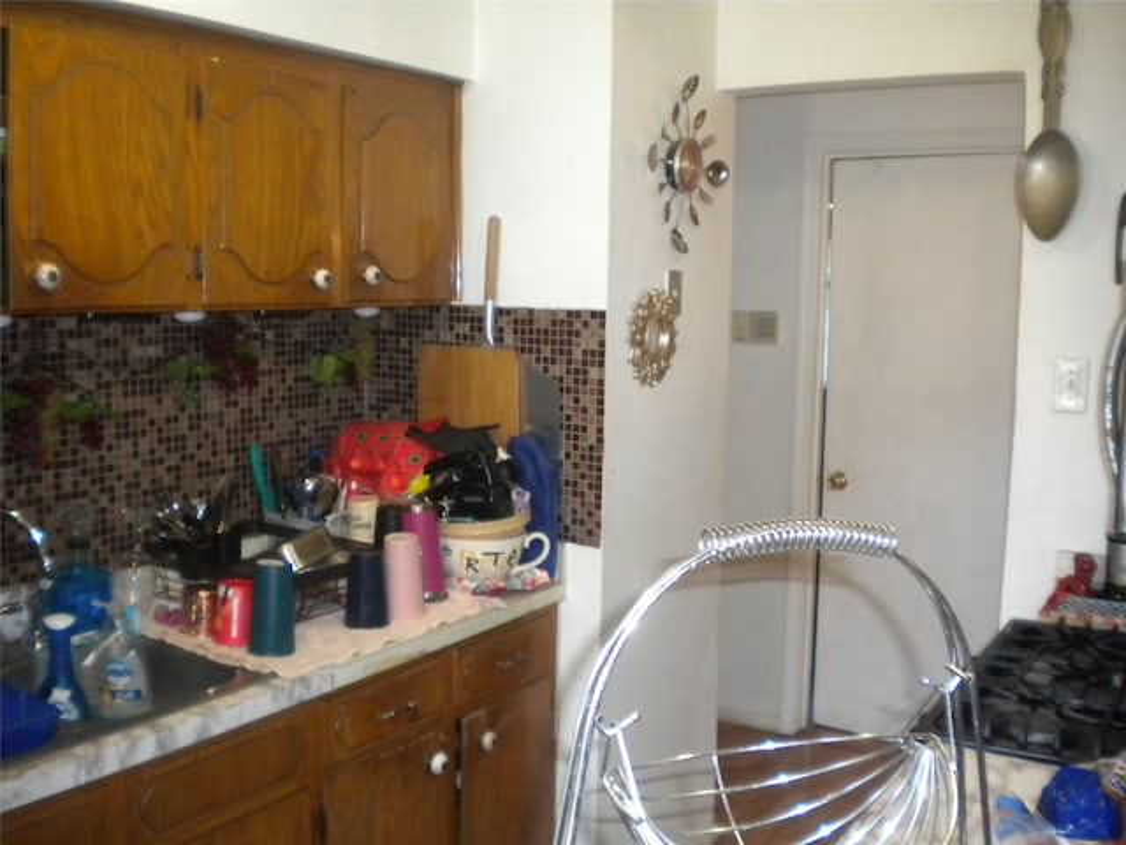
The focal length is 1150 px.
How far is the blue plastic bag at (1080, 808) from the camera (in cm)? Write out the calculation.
Edges: (1037, 809), (1120, 809)
Actual span: about 9.7 cm
Span in the image = 1120 - 1037 = 83 px
Depth = focal length * actual span / span in the image = 1150 * 9.7 / 83 = 134.4 cm
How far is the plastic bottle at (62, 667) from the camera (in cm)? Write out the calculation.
Edges: (55, 612), (68, 722)
Actual span: about 17.5 cm
Span in the image = sqrt((68 - 55)^2 + (722 - 612)^2) = 111 px
Depth = focal length * actual span / span in the image = 1150 * 17.5 / 111 = 181.3 cm
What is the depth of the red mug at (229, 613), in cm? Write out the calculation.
Edges: (235, 577), (229, 648)
Actual span: about 13.0 cm
Span in the image = sqrt((235 - 229)^2 + (648 - 577)^2) = 71 px
Depth = focal length * actual span / span in the image = 1150 * 13.0 / 71 = 210.6 cm
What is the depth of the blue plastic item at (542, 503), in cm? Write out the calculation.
Edges: (516, 436), (553, 576)
Actual span: about 33.4 cm
Span in the image = sqrt((553 - 516)^2 + (576 - 436)^2) = 145 px
Depth = focal length * actual span / span in the image = 1150 * 33.4 / 145 = 264.9 cm
